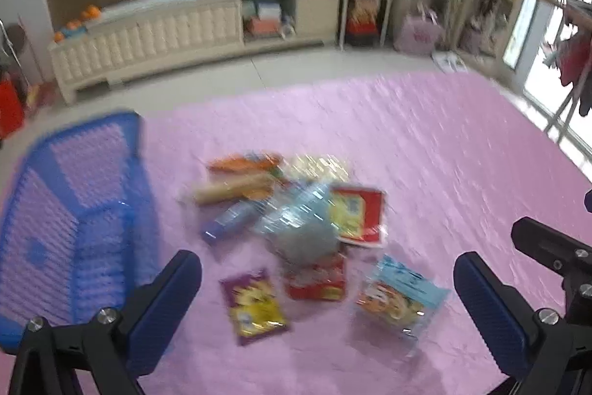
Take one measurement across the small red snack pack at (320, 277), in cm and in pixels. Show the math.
Actual size ≈ 6.3 cm
Opposite edges: (284, 277), (345, 277)
Size in pixels = 345 - 284 = 61 px
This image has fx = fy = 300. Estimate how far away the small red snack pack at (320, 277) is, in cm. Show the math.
Depth = focal length × actual size / size in pixels = 300 × 6.3 / 61 = 31.0 cm
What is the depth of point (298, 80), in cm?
141.6
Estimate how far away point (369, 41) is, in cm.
175.4
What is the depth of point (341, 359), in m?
0.234
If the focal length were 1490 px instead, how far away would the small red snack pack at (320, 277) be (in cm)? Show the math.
Depth = focal length × actual size / size in pixels = 1490 × 6.3 / 61 = 153.9 cm
